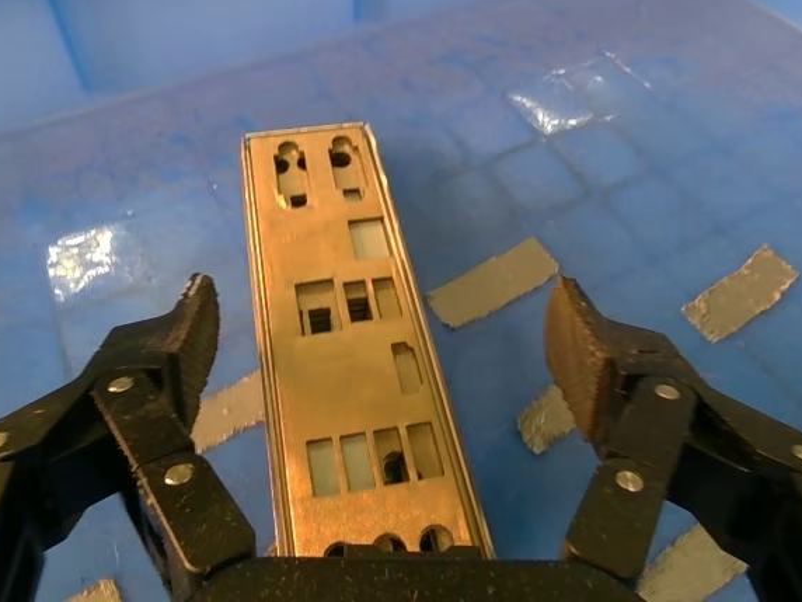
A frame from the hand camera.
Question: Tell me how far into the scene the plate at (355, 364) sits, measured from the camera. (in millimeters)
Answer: 159 millimeters

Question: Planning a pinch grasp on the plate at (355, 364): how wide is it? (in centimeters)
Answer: 4.6 centimeters

